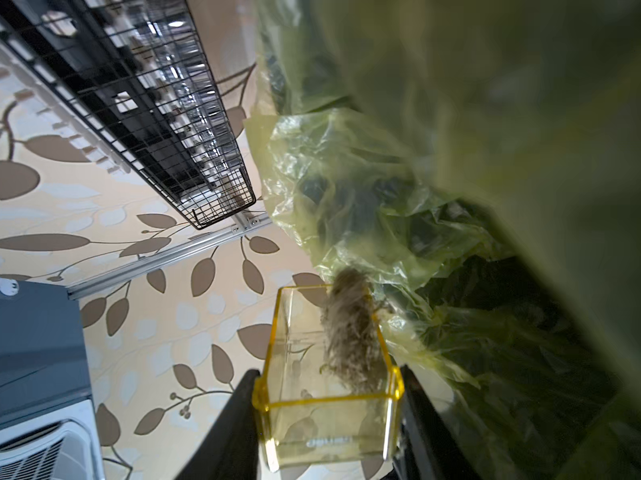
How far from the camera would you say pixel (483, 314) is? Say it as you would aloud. eighteen centimetres
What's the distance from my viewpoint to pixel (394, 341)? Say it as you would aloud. nineteen centimetres
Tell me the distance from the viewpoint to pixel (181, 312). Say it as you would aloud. eighty-six centimetres
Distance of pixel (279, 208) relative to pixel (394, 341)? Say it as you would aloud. twelve centimetres
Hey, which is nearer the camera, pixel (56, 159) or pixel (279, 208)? pixel (279, 208)
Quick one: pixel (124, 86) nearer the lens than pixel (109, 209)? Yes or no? yes
